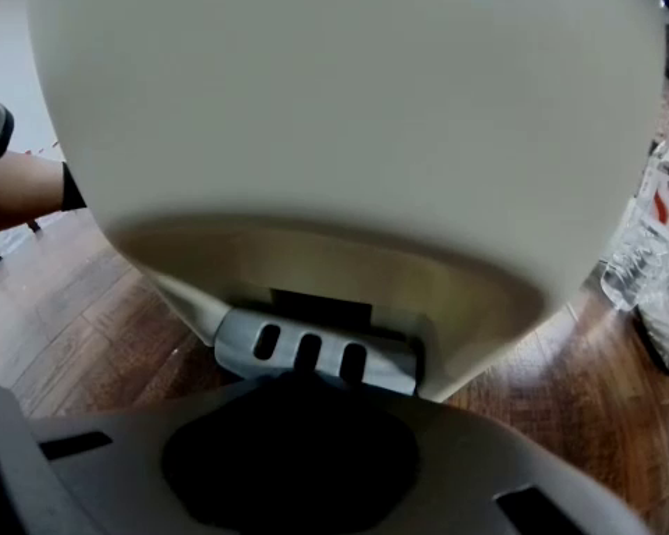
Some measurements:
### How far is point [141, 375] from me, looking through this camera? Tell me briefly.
Along the camera's viewing axis, point [141, 375] is 9.8 cm out.

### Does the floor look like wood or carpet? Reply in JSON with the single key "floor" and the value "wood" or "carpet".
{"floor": "wood"}

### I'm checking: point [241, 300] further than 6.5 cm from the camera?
yes

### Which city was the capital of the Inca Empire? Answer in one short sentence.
The capital of the Inca Empire was Cusco.

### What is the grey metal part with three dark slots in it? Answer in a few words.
a foot pedal

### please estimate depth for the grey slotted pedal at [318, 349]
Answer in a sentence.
Seen from the camera, the grey slotted pedal at [318, 349] lies at a depth of 10.8 cm.

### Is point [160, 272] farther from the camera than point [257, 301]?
no

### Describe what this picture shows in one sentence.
A close view of a large white bin with a grey metal foot pedal, standing on a brown wooden floor with some clear plastic items off to the right.

